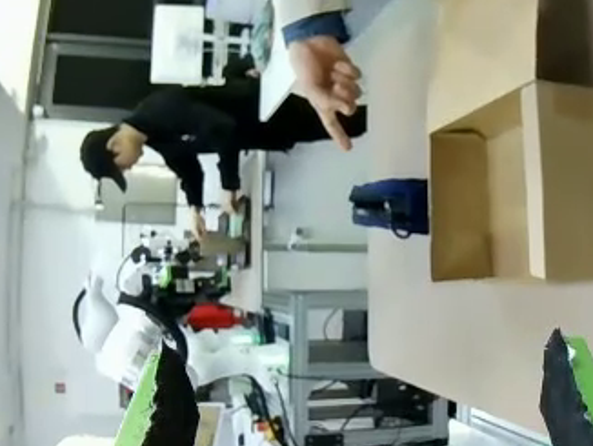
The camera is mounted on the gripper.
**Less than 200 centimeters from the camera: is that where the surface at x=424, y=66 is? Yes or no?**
Yes

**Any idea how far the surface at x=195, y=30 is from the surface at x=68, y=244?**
Approximately 2.822 meters

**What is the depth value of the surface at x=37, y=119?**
Approximately 6.363 meters

